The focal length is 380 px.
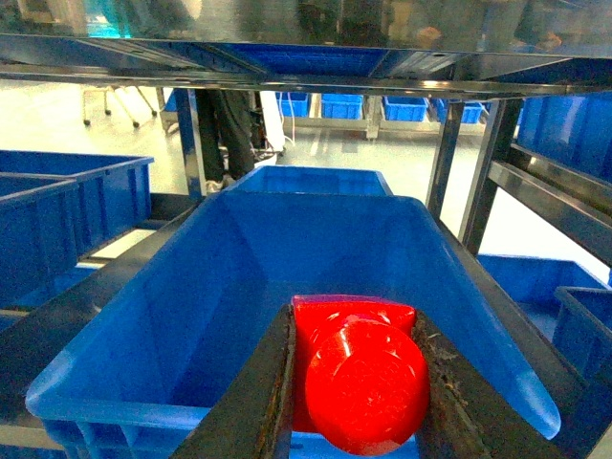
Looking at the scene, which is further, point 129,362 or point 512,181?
point 512,181

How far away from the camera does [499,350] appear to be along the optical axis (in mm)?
281

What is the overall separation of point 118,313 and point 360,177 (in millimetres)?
828

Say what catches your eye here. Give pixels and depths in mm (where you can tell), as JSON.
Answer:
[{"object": "blue box", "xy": [182, 316]}, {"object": "red block", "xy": [368, 387], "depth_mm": 73}, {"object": "rail", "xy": [288, 81]}]

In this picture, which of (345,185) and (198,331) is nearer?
(198,331)

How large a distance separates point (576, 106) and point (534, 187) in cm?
17.5

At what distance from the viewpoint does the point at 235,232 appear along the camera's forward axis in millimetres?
637

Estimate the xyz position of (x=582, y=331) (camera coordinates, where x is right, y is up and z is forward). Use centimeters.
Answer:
(48.4, -16.2, 67.9)

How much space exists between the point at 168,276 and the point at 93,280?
21.7 cm

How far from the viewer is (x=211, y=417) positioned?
6.5cm

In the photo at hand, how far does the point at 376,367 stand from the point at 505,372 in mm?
240

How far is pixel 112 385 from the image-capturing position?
0.966ft

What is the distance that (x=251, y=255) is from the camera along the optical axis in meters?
0.659

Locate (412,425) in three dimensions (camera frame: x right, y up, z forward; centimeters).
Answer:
(2.0, -3.6, 7.4)

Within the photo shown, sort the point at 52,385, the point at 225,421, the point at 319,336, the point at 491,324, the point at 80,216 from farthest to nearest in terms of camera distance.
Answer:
the point at 80,216, the point at 491,324, the point at 52,385, the point at 319,336, the point at 225,421

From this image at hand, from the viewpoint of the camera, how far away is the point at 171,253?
1.371ft

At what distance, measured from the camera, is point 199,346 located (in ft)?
1.632

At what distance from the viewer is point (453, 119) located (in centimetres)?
94.6
